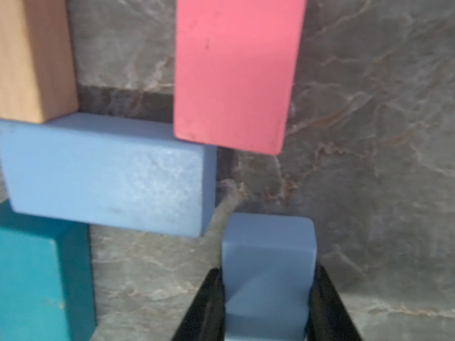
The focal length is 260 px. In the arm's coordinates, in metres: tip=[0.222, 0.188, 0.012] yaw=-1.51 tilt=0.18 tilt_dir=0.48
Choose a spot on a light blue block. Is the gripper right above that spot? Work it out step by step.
Light blue block: at (95, 169)
Where the gripper would land: (262, 286)
Error right in the image ≈ -0.047 m
Error up in the image ≈ 0.047 m
Image right, in the arm's axes = (cos(yaw), sin(yaw)) = (cos(-1.51), sin(-1.51)) = (0.061, -0.998)
Image up, in the arm's axes = (-sin(yaw), cos(yaw)) = (0.998, 0.061)
Move = error right · image right + error up · image up = -0.047 · (0.061, -0.998) + 0.047 · (0.998, 0.061) = (0.044, 0.050) m
Target = tip + move = (0.222, 0.188) + (0.044, 0.050) = (0.266, 0.238) m
Length of the move = √(0.044² + 0.050²) = 0.067 m
Lined up (within 0.02 m)? 0.067 ≥ 0.02, so no
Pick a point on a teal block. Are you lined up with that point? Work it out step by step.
Teal block: at (31, 250)
Where the gripper would land: (262, 286)
Error right in the image ≈ -0.076 m
Error up in the image ≈ 0.018 m
Image right, in the arm's axes = (cos(yaw), sin(yaw)) = (cos(-1.51), sin(-1.51)) = (0.061, -0.998)
Image up, in the arm's axes = (-sin(yaw), cos(yaw)) = (0.998, 0.061)
Move = error right · image right + error up · image up = -0.076 · (0.061, -0.998) + 0.018 · (0.998, 0.061) = (0.013, 0.077) m
Target = tip + move = (0.222, 0.188) + (0.013, 0.077) = (0.235, 0.265) m
Length of the move = √(0.013² + 0.077²) = 0.078 m
Lined up (within 0.02 m)? 0.078 ≥ 0.02, so no
